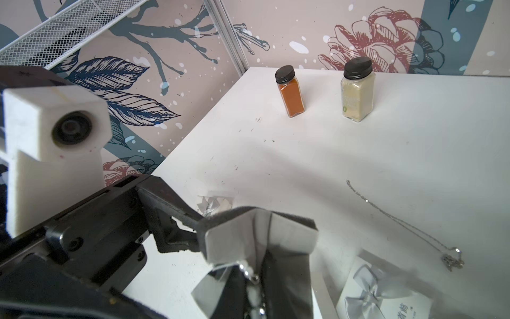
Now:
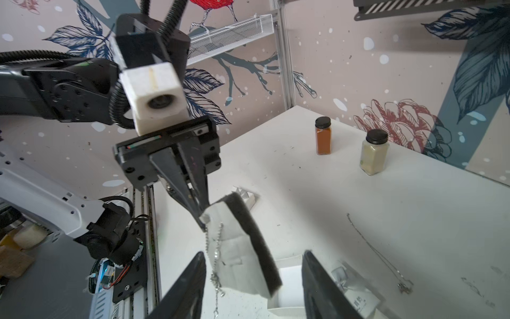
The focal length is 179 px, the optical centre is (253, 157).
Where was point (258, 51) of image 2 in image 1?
[179, 9]
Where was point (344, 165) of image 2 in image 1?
[324, 119]
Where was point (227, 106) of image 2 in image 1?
[166, 95]
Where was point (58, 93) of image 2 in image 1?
moved
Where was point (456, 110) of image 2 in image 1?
[445, 0]
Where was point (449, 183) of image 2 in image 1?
[454, 98]
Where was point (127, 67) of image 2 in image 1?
moved
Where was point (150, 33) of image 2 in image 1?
moved
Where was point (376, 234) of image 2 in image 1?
[391, 197]
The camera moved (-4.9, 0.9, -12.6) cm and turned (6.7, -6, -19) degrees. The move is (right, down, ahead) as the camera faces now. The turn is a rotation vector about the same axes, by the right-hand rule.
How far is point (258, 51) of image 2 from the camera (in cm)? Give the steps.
In image 1: (179, 9)
Lens distortion: small, but non-square pixels can throw off triangulation
Depth ≈ 74.1 cm
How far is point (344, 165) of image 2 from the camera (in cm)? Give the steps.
In image 1: (324, 119)
Lens distortion: small
With the camera's turn undone = (324, 119) rotated by (-6.7, 6, 19) degrees = (351, 168)
Shift in x = 351 - 344 = 7 px, too small to triangulate
Depth ≈ 51.7 cm
